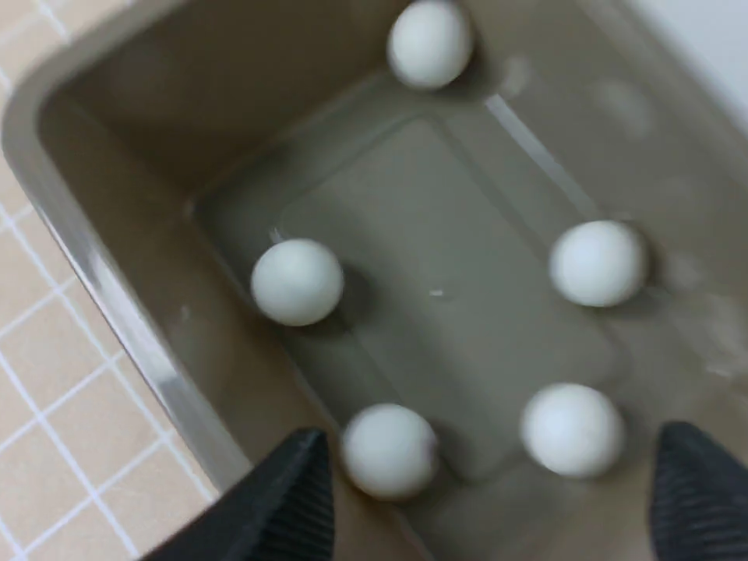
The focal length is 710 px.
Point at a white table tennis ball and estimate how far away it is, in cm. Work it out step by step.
Pixel: (296, 279)
Opposite edges: (251, 282), (343, 282)
Size in pixels = 343 − 251 = 92 px
True size ≈ 4.1 cm
Depth = focal length × true size / size in pixels = 710 × 4.1 / 92 = 31.6 cm
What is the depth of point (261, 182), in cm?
36.8
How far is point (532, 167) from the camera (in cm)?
37.2
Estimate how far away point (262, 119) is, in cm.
35.6
